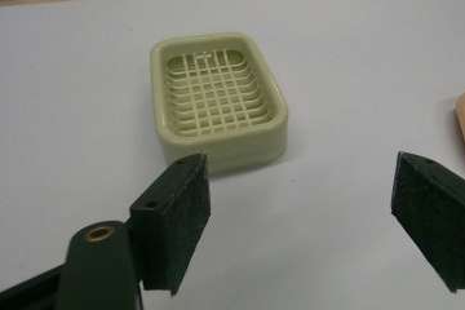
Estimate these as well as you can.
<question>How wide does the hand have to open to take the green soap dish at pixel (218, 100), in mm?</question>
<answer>87</answer>
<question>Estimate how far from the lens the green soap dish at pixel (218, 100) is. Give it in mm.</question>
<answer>217</answer>
